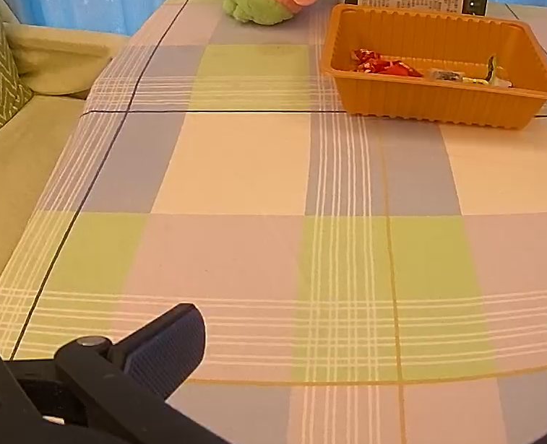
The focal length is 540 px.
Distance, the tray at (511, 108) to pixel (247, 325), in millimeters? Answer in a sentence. A string stretched from the tray at (511, 108) to pixel (247, 325) would measure 365 mm.
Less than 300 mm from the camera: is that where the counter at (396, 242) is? No
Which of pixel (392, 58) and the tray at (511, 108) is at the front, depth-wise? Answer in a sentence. Comparing how far pixel (392, 58) and the tray at (511, 108) are from the camera, the nearer is the tray at (511, 108).
